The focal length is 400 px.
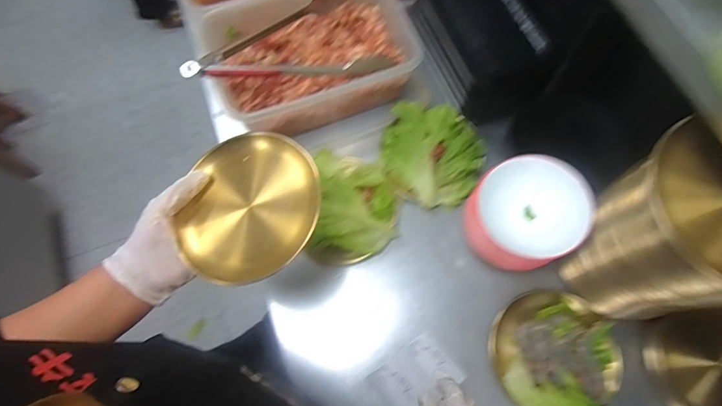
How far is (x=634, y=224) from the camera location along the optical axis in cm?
41.7

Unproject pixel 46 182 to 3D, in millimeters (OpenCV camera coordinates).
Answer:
(-1221, -80, 1574)

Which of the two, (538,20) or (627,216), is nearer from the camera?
(627,216)

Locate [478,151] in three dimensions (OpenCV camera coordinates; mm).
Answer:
(188, -83, 625)

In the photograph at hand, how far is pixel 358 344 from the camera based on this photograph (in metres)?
0.559

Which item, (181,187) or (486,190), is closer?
(181,187)

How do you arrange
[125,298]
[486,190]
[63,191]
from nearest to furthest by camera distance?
[125,298]
[486,190]
[63,191]

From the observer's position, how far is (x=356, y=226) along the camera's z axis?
58.3cm

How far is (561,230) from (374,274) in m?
0.265

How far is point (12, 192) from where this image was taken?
1366 millimetres

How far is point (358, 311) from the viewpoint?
0.580 m

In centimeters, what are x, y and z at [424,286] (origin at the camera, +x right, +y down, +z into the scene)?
(9.4, 12.3, 58.0)

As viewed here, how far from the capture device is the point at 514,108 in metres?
0.627

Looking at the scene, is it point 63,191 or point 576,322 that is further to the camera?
point 63,191

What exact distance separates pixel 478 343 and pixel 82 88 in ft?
6.390

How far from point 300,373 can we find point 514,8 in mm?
618

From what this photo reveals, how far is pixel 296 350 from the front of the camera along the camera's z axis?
22.35 inches

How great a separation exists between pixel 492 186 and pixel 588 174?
10.32 inches

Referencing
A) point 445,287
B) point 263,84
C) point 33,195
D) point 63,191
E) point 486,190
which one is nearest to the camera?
point 486,190

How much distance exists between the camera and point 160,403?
10.38 inches

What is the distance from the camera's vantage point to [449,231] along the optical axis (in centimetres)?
60.4

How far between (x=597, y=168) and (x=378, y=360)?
479 millimetres

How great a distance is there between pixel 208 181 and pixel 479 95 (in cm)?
40.3
